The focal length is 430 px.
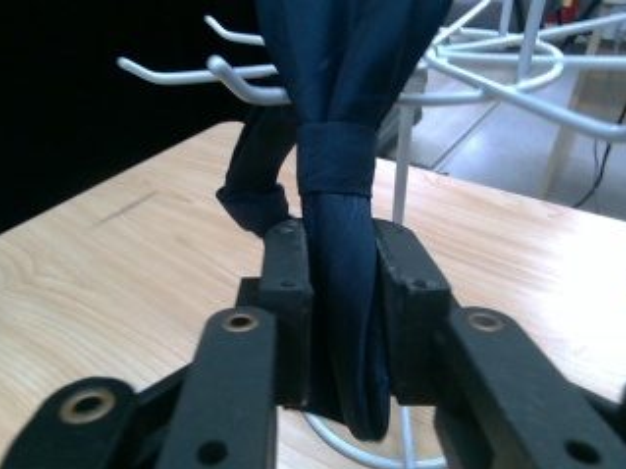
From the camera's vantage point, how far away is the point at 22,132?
3.134 ft

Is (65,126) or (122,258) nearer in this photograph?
(122,258)

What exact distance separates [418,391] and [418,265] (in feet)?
0.078

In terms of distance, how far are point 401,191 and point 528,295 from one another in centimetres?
20.1

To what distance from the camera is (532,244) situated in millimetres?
388

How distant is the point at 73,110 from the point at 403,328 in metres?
1.183

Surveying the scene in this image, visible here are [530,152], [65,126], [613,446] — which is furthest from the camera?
[530,152]

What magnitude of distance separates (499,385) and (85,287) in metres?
0.375

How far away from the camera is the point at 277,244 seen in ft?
0.297

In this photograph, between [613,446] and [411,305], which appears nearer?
[613,446]

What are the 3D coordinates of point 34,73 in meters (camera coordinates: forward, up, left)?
(0.939, 0.363, 0.628)

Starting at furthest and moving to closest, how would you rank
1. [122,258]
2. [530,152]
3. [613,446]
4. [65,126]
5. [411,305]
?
[530,152], [65,126], [122,258], [411,305], [613,446]

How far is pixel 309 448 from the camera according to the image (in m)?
0.247

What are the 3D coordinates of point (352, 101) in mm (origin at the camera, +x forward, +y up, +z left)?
(87, 27, -8)

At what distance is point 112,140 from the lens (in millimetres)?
1153

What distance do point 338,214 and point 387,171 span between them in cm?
42.5

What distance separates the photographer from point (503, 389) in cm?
5.5

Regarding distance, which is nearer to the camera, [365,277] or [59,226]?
[365,277]

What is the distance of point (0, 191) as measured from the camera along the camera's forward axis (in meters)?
0.959

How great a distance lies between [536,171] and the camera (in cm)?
173.3

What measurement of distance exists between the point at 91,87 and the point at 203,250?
895 millimetres

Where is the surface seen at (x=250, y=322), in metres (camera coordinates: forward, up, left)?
(0.070, -0.015, 0.010)

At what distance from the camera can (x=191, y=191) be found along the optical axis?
48.0cm
